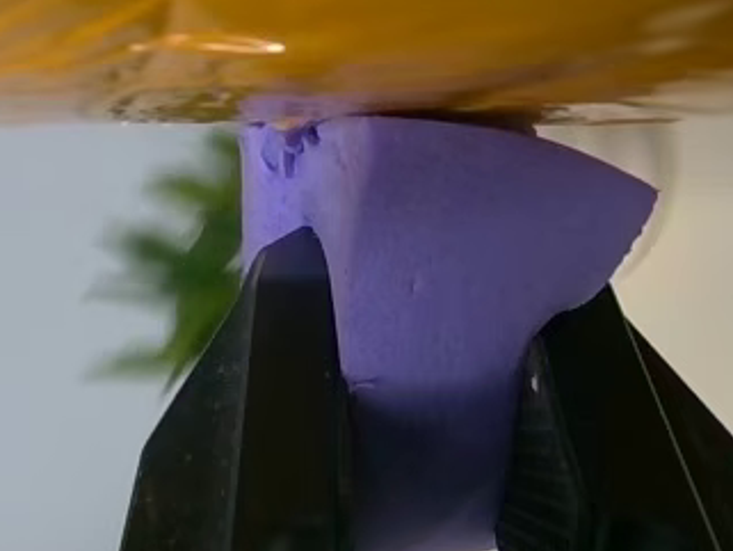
Tell me the distance between the camera and the spot at (297, 268). A rough figure will do. Use a full sentence.
Answer: The camera is separated from the spot at (297, 268) by 0.07 m.
How far would I have to move to get from the spot at (524, 442) to the spot at (300, 321) in a straight line? A rough figure will do. Use a full sentence.
Answer: A straight line from the spot at (524, 442) to the spot at (300, 321) would be 0.02 m long.
How far does the spot at (375, 147) lie from the point of view of this shot? A rough figure will do. Use a full sentence.
Answer: The distance between the lens and the spot at (375, 147) is 0.06 m.
How far back from the lens is the spot at (496, 542)? A rough figure will do. Use a full sentence.
Answer: Looking through the camera, the spot at (496, 542) is about 0.08 m away.
What's the length of the vector from the spot at (496, 542) to the spot at (204, 506)? A rough figure will do. Use a full sentence.
Answer: The vector from the spot at (496, 542) to the spot at (204, 506) has a length of 0.03 m.
